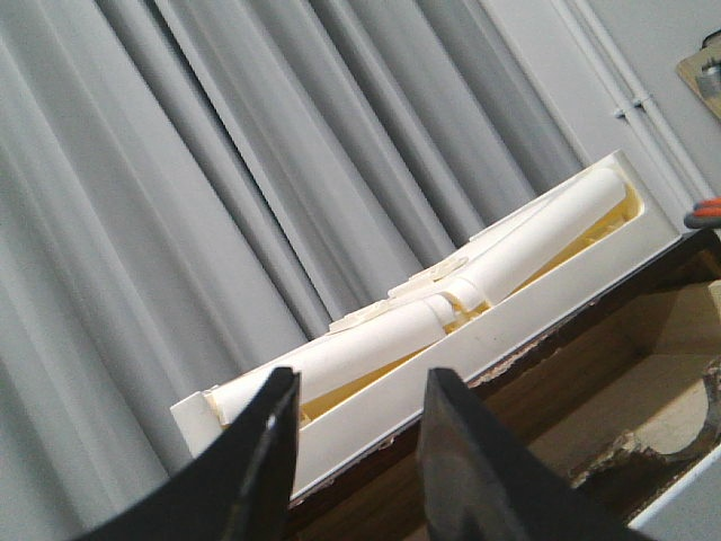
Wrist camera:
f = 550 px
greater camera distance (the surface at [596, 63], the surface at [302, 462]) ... the surface at [596, 63]
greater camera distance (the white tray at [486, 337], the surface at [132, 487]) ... the surface at [132, 487]
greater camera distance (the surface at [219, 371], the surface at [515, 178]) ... the surface at [515, 178]
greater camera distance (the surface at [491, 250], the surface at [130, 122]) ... the surface at [130, 122]
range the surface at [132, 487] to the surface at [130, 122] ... 53.0 cm
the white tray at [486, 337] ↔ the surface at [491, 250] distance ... 5.9 cm
